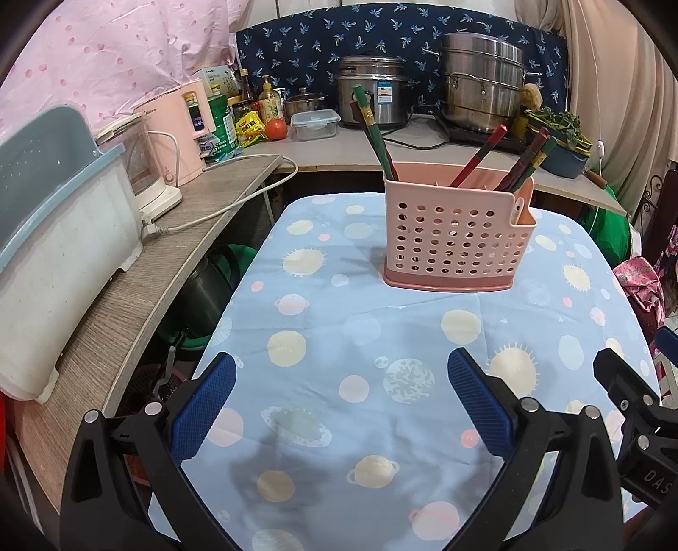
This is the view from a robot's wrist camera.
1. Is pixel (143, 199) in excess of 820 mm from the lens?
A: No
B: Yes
A
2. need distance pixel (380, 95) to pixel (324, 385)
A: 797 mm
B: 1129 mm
A
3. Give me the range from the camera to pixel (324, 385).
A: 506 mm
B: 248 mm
B
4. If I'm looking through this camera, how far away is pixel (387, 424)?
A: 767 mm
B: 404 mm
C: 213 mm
C
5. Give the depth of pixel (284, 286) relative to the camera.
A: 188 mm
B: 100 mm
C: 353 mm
C
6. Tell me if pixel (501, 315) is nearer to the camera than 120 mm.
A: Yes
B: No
B
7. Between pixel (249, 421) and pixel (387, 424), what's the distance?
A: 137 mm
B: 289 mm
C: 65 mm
A
